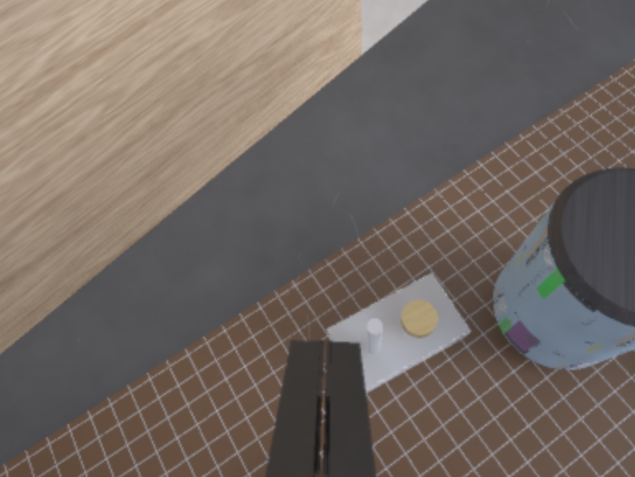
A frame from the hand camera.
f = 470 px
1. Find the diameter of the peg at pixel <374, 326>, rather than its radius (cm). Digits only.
0.8
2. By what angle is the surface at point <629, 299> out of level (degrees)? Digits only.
1
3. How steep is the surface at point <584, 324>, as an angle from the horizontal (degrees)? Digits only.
90
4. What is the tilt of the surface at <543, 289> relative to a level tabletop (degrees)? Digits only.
90
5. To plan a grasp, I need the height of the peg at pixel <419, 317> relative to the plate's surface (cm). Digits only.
0.9
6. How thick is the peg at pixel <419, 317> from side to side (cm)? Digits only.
2.1
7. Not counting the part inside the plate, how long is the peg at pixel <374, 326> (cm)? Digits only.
5.4
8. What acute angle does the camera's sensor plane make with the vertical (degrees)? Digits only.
66
